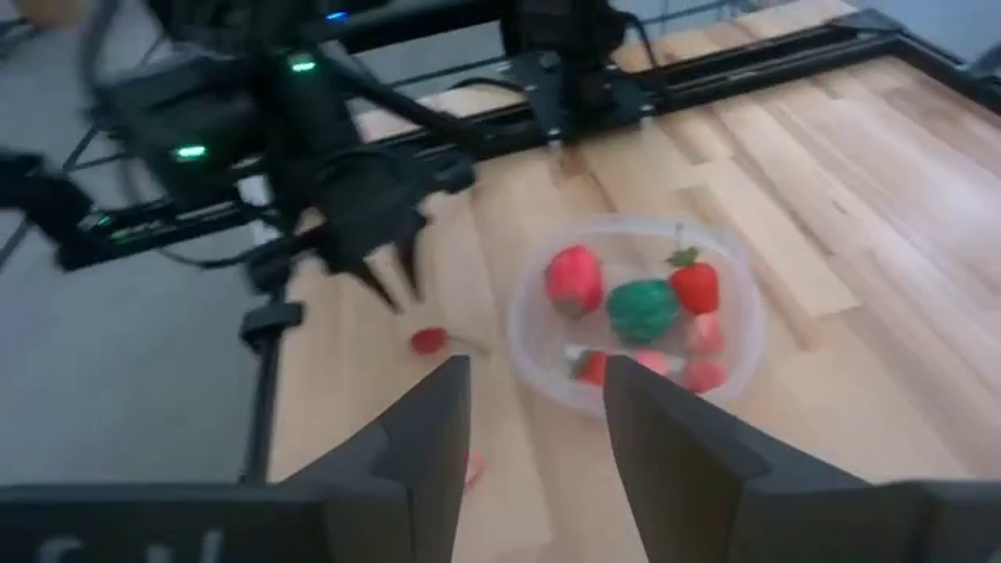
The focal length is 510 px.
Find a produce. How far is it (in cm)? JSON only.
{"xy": [642, 304], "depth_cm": 36.4}
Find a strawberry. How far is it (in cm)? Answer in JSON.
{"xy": [693, 280], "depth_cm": 38.1}
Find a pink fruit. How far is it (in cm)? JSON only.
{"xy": [704, 338], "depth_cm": 37.5}
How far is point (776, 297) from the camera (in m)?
0.400
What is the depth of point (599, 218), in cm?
49.5
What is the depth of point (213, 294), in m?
1.813
